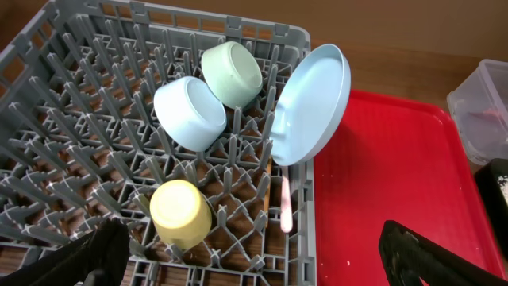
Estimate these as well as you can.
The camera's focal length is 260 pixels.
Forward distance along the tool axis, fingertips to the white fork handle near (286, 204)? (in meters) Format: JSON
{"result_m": 0.242}

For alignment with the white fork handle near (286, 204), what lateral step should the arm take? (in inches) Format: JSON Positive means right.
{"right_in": 1.9}

